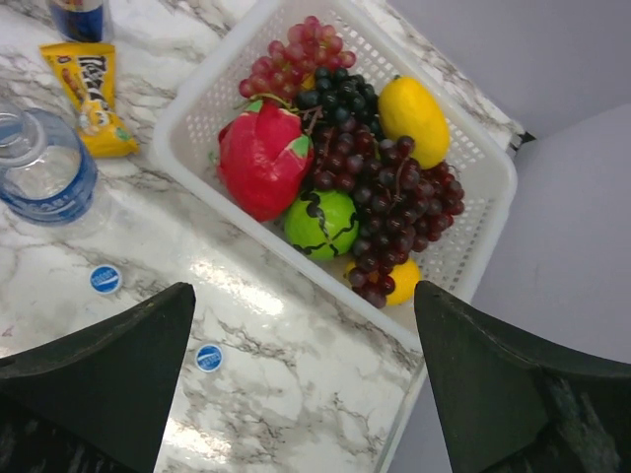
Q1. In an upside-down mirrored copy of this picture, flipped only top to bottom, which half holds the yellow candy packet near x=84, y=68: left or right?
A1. Left

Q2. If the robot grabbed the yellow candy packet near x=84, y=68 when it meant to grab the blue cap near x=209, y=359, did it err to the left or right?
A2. Left

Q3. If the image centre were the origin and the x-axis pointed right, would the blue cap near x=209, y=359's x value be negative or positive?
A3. Negative

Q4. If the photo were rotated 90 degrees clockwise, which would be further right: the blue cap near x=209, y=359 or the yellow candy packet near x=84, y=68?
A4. The yellow candy packet

